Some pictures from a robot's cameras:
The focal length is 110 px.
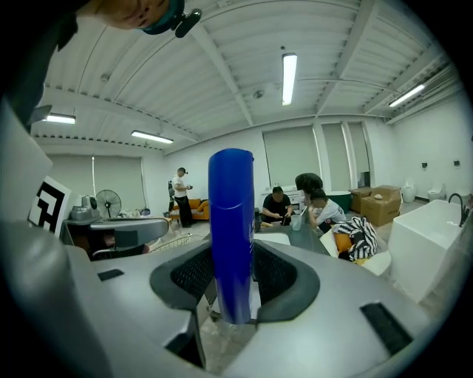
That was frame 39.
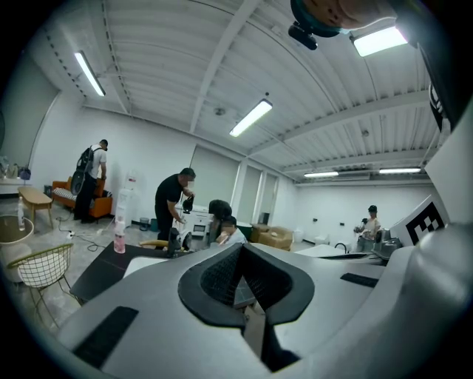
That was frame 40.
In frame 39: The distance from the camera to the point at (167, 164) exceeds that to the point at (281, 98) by 8 ft.
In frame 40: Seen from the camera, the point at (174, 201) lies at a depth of 5 ft.
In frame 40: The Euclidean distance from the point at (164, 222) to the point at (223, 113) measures 6 ft.
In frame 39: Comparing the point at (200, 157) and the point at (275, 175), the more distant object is the point at (200, 157).
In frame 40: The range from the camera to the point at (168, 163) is 9 ft.
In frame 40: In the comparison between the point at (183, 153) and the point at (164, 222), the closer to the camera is the point at (164, 222).
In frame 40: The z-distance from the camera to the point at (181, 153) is 9 ft.
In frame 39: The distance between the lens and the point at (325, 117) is 8 ft.
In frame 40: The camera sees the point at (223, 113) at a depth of 5 ft.
